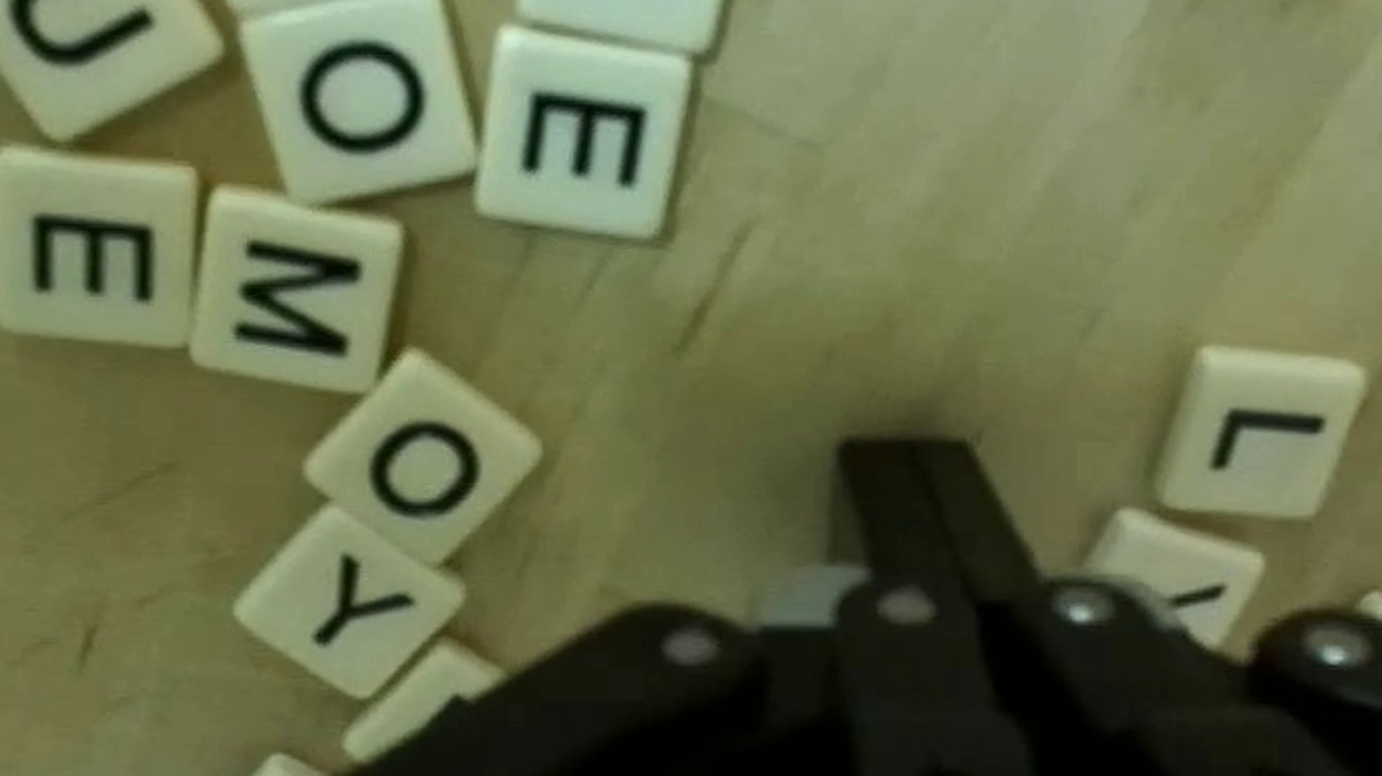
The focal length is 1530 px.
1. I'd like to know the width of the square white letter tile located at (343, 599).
1.9 cm.
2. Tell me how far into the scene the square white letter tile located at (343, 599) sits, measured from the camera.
16.9 cm.
